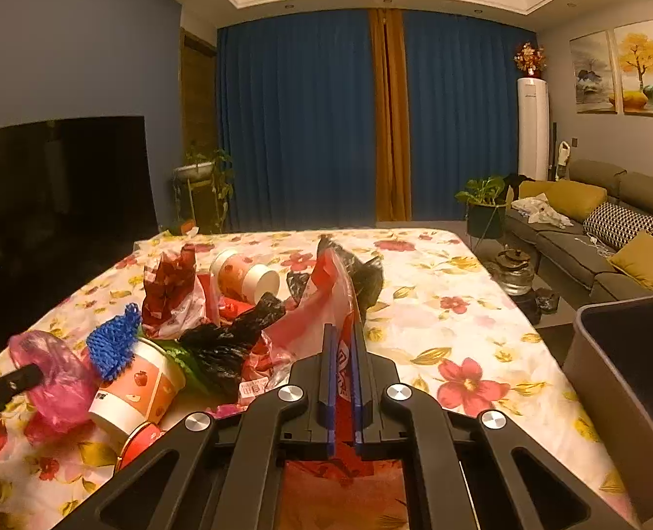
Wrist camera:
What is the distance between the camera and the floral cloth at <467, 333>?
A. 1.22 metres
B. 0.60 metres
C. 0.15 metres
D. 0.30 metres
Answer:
D
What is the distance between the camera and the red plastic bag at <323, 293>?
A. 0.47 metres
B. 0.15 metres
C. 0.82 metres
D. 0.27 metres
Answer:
B
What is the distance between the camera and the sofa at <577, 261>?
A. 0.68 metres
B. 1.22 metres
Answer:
B
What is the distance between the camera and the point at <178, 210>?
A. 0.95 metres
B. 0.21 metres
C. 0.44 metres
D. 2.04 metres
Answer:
D
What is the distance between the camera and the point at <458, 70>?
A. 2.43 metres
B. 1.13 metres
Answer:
A
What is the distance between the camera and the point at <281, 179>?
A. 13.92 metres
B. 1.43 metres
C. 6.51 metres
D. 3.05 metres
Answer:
D
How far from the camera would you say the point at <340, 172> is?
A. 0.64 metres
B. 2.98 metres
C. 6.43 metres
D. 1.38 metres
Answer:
B
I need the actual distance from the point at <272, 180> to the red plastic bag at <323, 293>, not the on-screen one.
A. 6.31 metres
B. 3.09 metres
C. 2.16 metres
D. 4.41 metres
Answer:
B
